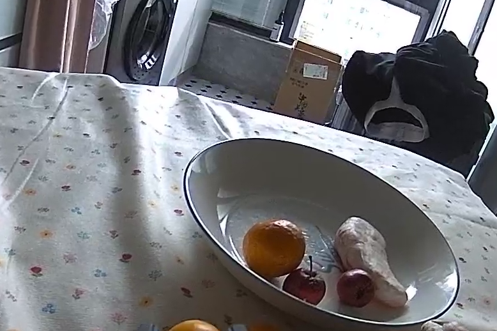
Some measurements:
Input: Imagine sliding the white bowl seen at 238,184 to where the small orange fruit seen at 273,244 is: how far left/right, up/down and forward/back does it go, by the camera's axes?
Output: Right: 1.4 cm / down: 4.2 cm / back: 7.7 cm.
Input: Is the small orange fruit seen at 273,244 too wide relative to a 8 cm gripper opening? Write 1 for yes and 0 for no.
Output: 0
